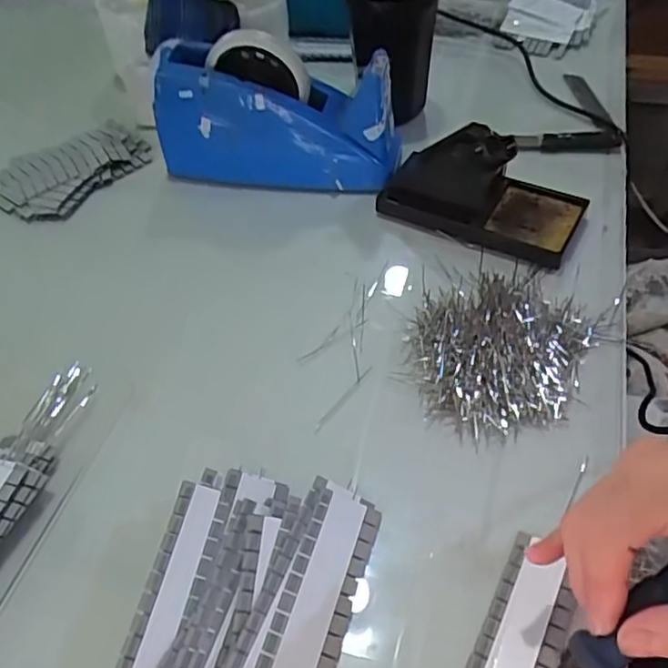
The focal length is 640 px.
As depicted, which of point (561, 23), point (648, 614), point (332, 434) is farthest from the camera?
point (561, 23)

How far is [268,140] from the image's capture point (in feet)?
1.823

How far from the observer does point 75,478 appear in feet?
1.358

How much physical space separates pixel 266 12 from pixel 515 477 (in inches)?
19.61

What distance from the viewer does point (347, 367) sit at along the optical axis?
45.0 cm

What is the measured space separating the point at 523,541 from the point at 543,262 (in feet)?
0.755

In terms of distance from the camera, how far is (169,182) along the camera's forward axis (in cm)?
60.0

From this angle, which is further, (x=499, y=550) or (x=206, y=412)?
(x=206, y=412)

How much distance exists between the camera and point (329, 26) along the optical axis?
0.738 meters

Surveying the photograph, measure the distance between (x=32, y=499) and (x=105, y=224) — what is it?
0.862ft

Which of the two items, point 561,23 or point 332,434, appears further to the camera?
point 561,23

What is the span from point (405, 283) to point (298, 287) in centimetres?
8.3

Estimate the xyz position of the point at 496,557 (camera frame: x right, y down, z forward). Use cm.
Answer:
(9.2, 12.7, 36.7)

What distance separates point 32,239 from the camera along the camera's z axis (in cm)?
55.4

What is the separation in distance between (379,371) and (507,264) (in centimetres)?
15.0

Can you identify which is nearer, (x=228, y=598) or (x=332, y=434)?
(x=228, y=598)

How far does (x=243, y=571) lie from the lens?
1.133 feet

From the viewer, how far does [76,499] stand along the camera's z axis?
1.327ft

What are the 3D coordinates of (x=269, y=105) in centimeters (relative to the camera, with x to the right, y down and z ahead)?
(-5.3, -18.9, 53.1)

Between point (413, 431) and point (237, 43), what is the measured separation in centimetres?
33.9

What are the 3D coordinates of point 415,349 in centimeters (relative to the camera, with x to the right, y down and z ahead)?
(5.7, 1.1, 45.4)

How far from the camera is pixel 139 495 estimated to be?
0.414m

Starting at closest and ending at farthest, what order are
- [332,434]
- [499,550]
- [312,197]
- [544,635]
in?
[544,635] → [499,550] → [332,434] → [312,197]
